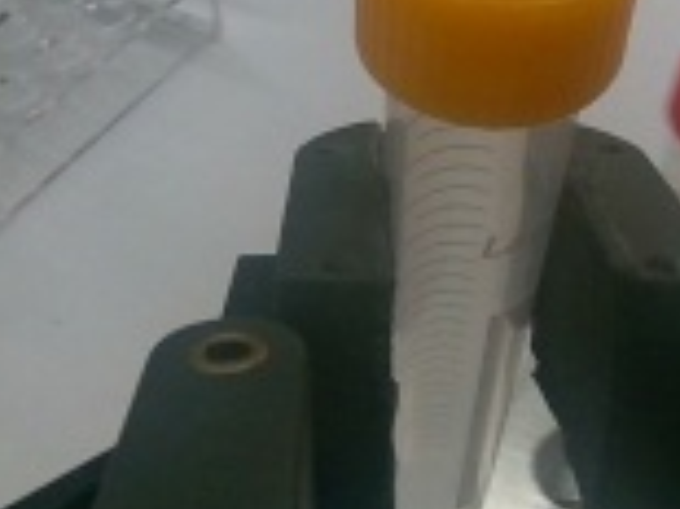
The distance between the lens and point (x=32, y=81) is 0.32 m.
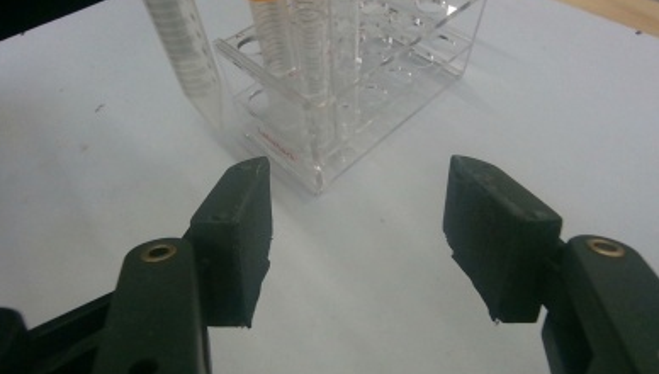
The distance between the lens and point (x=279, y=313) is 0.19 m.
